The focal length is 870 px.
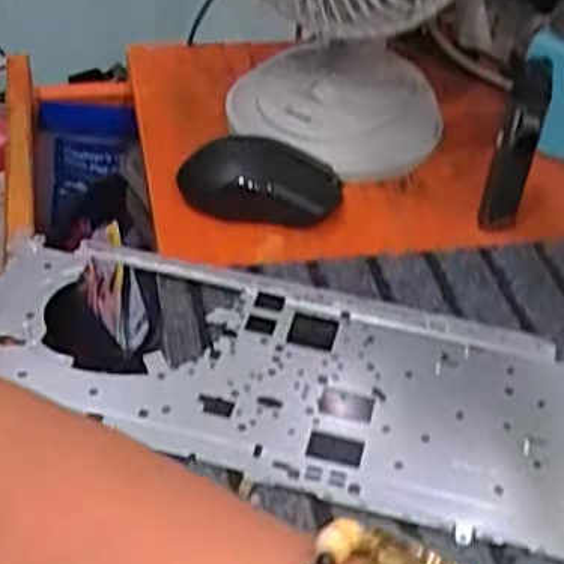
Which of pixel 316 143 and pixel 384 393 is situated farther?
pixel 316 143

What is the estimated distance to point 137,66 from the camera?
28.51 inches

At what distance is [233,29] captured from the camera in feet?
2.74

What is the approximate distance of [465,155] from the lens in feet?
2.06

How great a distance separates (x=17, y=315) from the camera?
479mm

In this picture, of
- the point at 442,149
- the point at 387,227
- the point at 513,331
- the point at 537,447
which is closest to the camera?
the point at 537,447

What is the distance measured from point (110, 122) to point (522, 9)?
0.36 m

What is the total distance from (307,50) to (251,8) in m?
0.14

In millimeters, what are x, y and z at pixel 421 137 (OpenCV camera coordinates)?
(99, -103, 628)

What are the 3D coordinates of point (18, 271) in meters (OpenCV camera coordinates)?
(-0.152, -0.006, 0.503)

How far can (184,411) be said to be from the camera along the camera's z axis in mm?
428

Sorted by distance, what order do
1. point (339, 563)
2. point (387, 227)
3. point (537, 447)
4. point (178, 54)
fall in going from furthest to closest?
point (178, 54)
point (387, 227)
point (537, 447)
point (339, 563)

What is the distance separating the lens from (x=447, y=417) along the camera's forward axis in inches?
16.92

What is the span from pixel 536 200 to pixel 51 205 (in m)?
0.43

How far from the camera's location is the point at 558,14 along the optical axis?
0.60m

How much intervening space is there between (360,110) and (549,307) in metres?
0.21

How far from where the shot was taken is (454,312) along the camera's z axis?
494 millimetres

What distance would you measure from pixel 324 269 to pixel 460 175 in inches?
5.69

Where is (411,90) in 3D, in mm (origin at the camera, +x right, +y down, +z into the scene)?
(93, -138, 637)

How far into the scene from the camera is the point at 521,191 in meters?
0.56

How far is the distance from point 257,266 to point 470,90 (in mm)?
280
